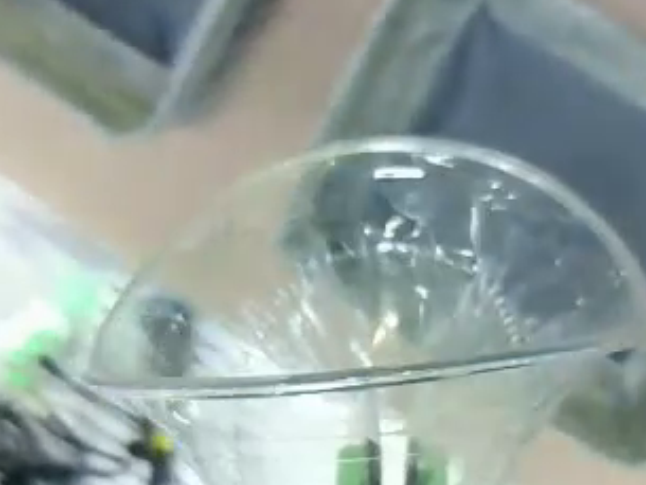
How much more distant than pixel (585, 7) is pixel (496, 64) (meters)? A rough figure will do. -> The gap is 0.10 metres.
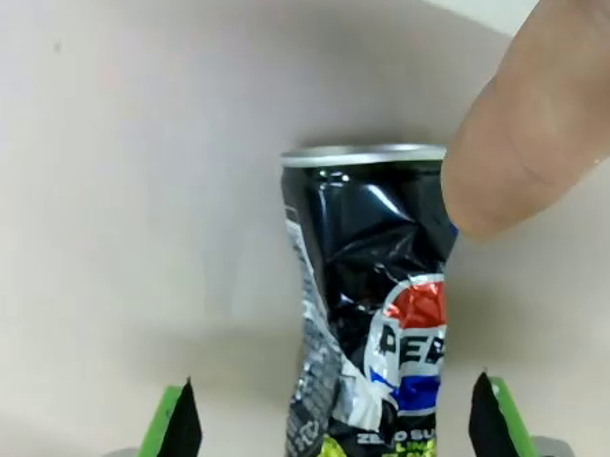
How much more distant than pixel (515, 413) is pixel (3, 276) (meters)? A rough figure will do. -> The gap is 0.06 metres.
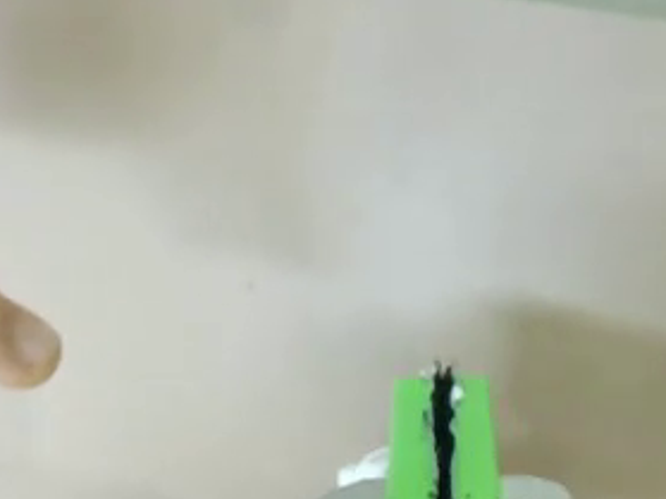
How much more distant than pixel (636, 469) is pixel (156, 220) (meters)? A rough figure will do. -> The gap is 0.03 metres.
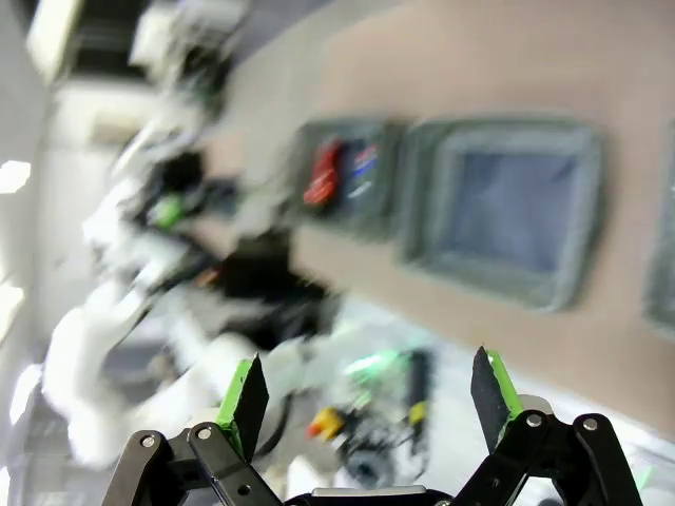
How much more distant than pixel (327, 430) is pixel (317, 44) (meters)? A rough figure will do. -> The gap is 1.77 metres.
